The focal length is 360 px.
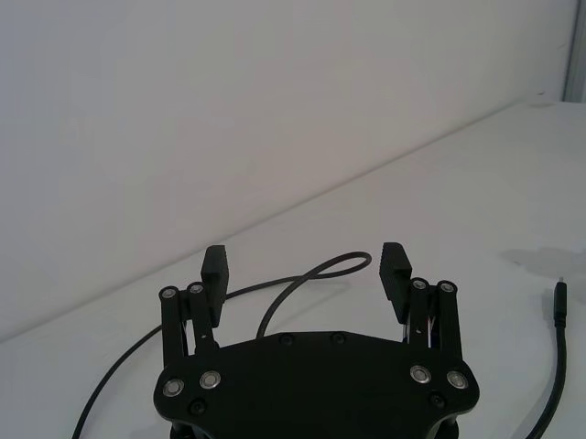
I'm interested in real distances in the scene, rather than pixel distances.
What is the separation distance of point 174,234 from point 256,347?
0.356 metres

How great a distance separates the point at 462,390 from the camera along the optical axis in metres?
0.099

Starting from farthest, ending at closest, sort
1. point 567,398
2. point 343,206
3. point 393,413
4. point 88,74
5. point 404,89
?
point 404,89, point 343,206, point 88,74, point 567,398, point 393,413

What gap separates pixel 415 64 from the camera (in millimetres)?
543

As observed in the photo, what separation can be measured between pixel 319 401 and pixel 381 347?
0.027 meters

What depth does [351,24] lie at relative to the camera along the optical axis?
0.465 m

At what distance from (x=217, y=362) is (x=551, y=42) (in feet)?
2.905

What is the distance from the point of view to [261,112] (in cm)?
44.4

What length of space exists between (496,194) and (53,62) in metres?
0.478

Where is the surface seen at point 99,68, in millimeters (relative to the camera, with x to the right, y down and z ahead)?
(-189, -141, 346)

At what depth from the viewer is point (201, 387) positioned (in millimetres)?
100

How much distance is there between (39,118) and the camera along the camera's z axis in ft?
1.102

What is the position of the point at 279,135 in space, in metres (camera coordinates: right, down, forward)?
(-0.019, -0.101, 0.468)

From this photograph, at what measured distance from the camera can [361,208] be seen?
0.461m

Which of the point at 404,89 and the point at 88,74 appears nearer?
the point at 88,74

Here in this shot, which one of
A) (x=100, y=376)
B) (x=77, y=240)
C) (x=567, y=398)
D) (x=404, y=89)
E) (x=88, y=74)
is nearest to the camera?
(x=567, y=398)

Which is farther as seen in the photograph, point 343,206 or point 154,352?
point 343,206

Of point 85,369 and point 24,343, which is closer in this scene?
point 85,369

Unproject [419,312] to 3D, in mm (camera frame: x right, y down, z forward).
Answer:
(48, 38, 139)

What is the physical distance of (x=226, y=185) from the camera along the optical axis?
45.4 centimetres

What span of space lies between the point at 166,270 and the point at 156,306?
0.065m

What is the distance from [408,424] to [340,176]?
0.464 metres

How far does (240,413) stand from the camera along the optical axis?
9.3 cm
